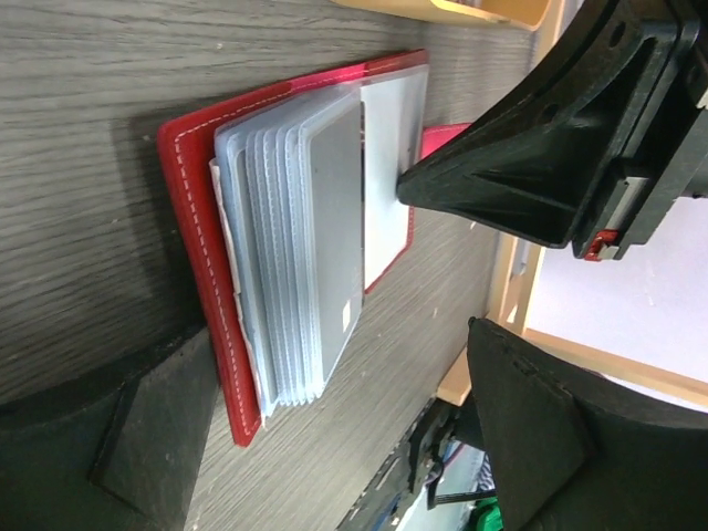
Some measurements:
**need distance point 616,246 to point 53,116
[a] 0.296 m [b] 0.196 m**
[b] 0.196 m

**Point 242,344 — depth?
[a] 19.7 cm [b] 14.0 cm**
[b] 14.0 cm

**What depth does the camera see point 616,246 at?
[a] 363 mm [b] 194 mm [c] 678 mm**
[b] 194 mm

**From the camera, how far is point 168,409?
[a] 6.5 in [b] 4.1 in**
[b] 4.1 in

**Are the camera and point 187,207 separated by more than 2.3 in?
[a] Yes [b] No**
[a] Yes

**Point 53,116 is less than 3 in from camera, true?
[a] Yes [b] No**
[b] No

